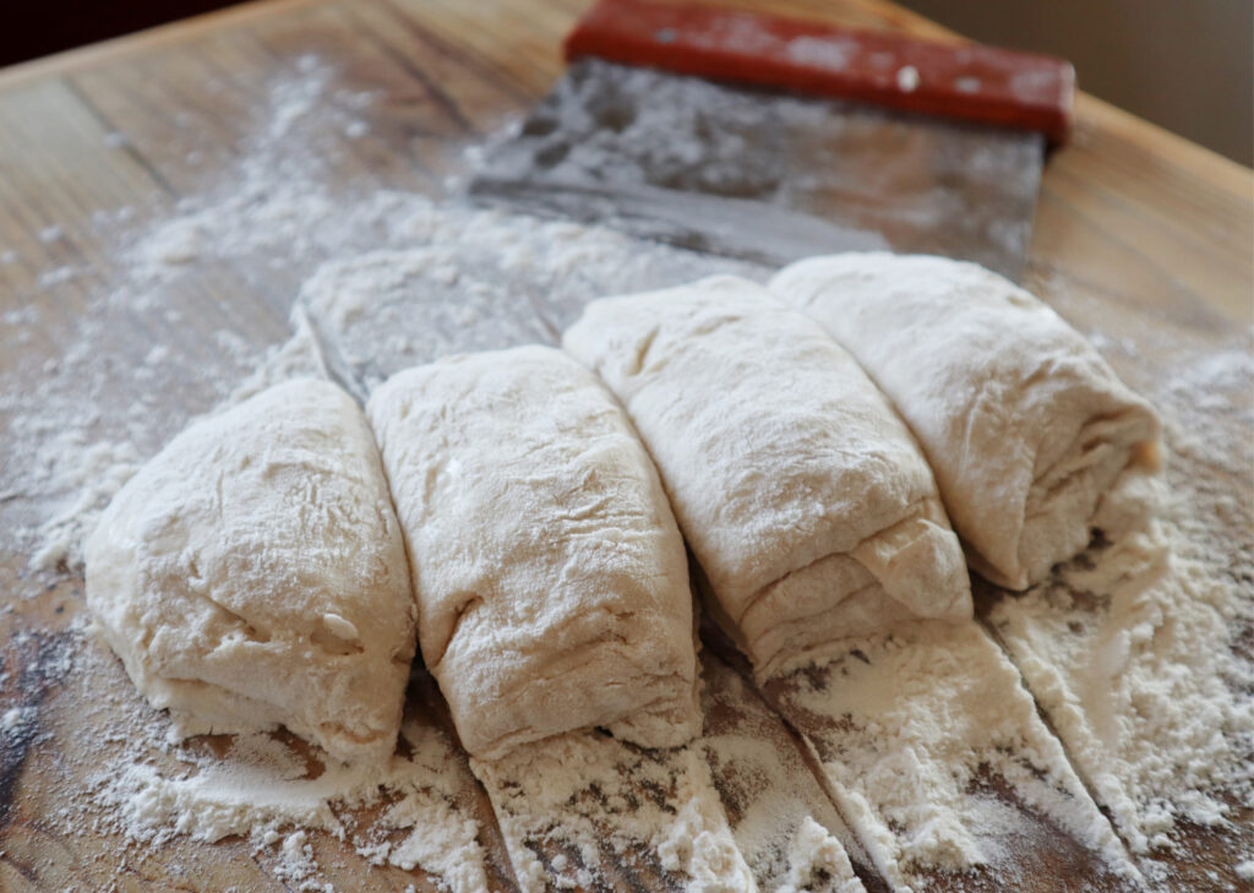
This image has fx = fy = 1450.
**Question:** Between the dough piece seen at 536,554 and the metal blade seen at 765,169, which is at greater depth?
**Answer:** the metal blade

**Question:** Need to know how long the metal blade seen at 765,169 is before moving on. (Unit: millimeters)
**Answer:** roughly 151 mm

